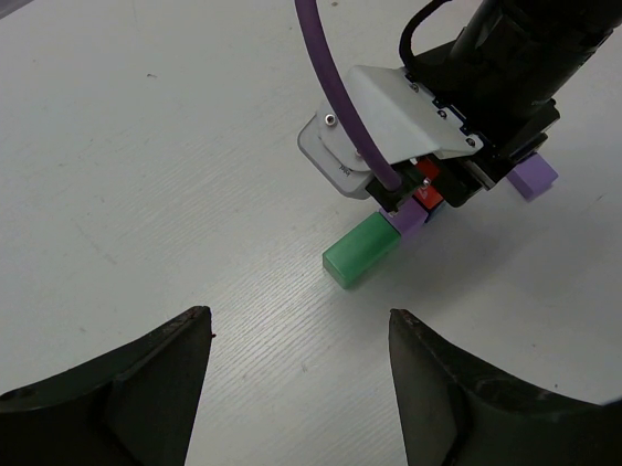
Suppose the green block at (373, 237) was the goal and the gripper had been traveling to the right as the camera sees it. Has it overshot or stopped short?
Stopped short
If the light purple block at (534, 176) were nudged slightly rightward in the image, would it get farther sideways from the green block at (373, 237)?
Yes
After a vertical cut through the gripper's center, which piece, right or left, should I keep to hold on to the light purple block at (534, 176)?
Right
